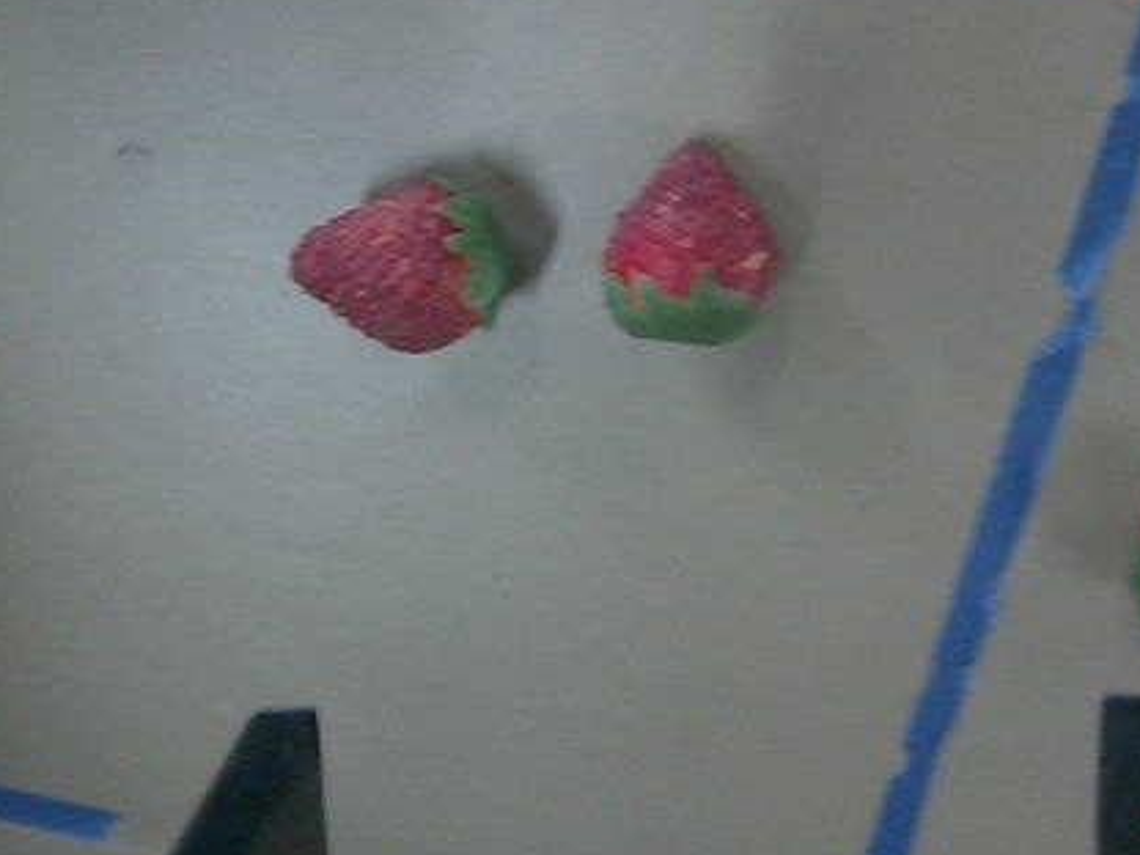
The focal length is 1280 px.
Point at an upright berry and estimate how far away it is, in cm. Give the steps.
Location: (688, 248)
Endpoints: (631, 333), (749, 195)
Size in pixels = sqrt((749 - 631)**2 + (333 - 195)**2) = 182 px
Physical size ~ 3.3 cm
Distance = focal length * physical size / size in pixels = 1280 * 3.3 / 182 = 23.2 cm
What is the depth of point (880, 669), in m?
0.271
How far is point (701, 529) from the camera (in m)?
0.266
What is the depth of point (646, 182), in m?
0.247
